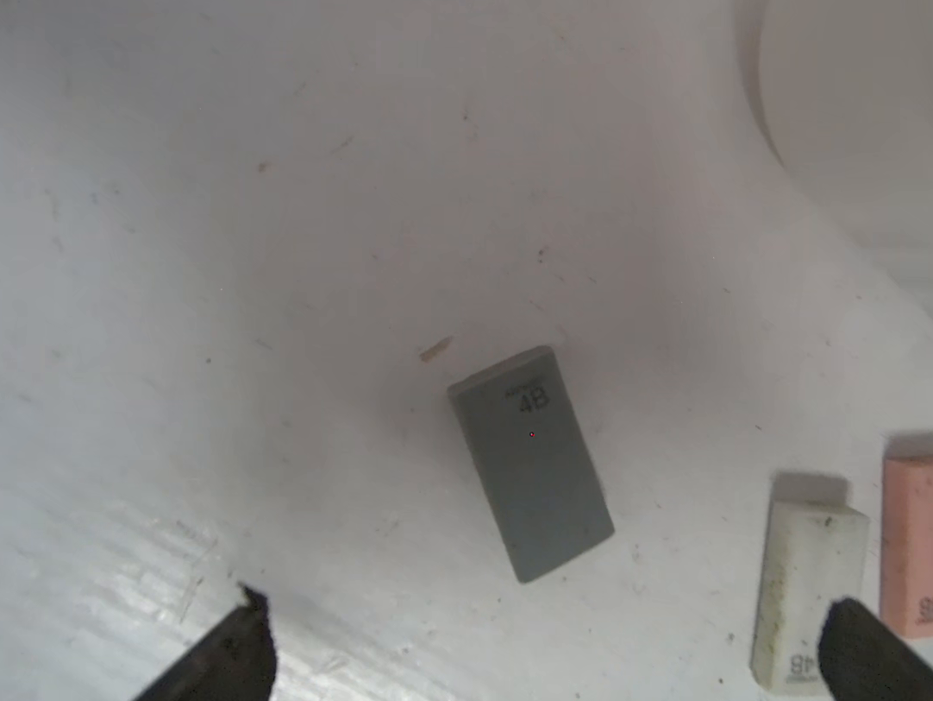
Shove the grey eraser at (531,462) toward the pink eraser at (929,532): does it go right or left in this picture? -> Right.
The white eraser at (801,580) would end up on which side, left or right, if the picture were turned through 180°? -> Left.
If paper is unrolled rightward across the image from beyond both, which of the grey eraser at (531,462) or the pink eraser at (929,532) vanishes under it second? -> The pink eraser.
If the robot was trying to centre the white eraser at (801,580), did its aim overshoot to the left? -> Yes.
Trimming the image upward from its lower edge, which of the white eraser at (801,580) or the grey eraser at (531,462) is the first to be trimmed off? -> The white eraser.
